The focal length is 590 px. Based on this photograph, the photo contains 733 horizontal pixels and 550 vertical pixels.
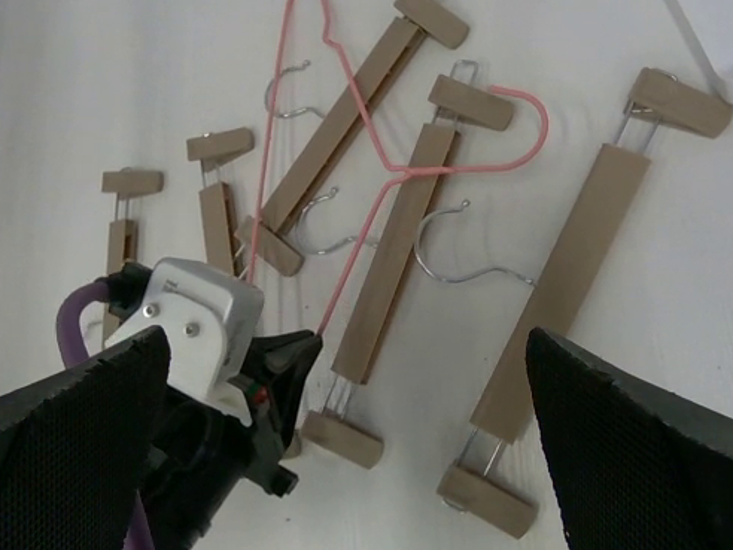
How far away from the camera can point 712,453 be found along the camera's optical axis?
0.242 ft

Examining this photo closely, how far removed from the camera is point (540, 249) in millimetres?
372

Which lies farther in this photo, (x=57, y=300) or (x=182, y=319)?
(x=57, y=300)

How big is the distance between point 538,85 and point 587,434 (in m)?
0.33

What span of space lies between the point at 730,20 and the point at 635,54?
53 millimetres

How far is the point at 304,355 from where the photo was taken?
1.172ft

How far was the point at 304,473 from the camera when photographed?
1.397 feet

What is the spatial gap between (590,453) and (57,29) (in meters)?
0.75

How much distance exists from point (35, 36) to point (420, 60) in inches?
20.36

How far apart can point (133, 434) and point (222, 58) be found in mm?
470

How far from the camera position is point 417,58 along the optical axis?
1.417ft

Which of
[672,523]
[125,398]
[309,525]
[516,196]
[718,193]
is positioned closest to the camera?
[672,523]

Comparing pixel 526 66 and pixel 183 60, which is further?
pixel 183 60

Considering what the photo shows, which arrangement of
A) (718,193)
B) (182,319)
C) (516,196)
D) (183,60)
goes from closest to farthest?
(182,319) → (718,193) → (516,196) → (183,60)

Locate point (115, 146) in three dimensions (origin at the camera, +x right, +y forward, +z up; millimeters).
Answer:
(-252, 577, 129)

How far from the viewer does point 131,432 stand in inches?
4.93

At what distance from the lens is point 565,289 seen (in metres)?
0.35

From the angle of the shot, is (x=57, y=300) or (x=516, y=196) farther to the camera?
(x=57, y=300)

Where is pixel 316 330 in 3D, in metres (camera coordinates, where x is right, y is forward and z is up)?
(-0.037, 0.436, -0.041)

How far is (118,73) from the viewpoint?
593 millimetres

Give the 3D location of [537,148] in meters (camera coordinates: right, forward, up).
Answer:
(0.112, 0.381, 0.083)

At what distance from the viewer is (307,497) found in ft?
1.38

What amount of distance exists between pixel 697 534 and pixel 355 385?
348 millimetres
